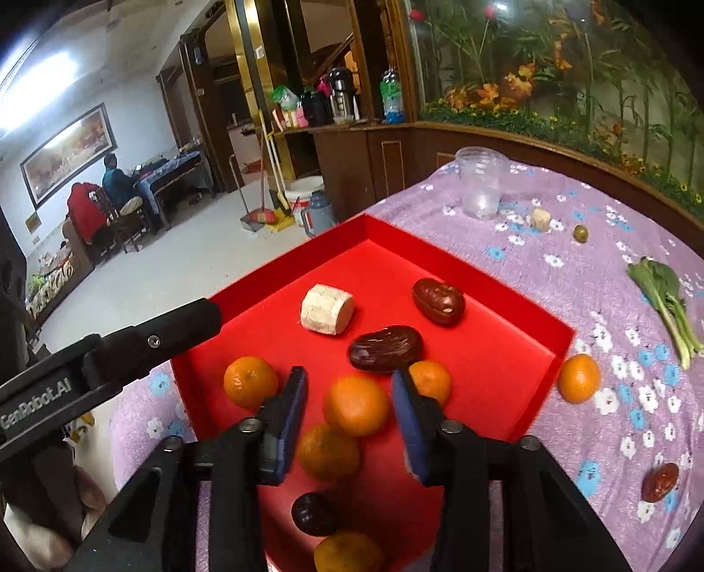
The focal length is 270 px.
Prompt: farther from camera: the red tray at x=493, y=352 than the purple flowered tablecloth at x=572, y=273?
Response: no

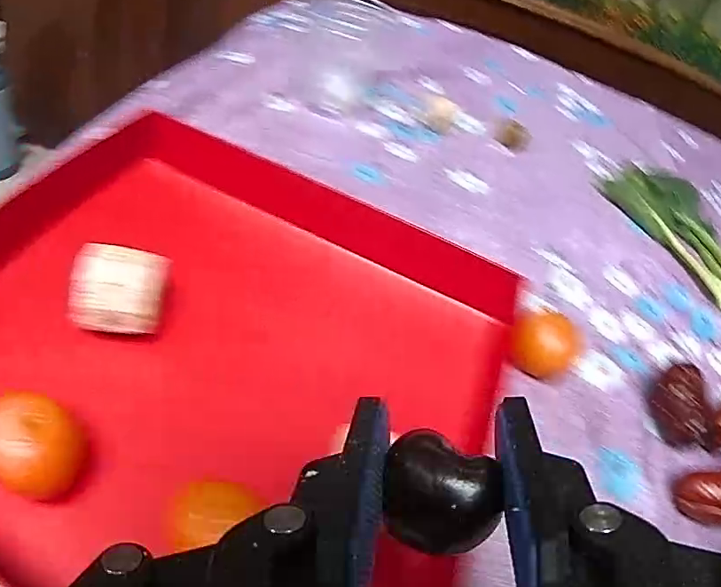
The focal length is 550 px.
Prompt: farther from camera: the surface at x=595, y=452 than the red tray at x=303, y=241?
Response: no

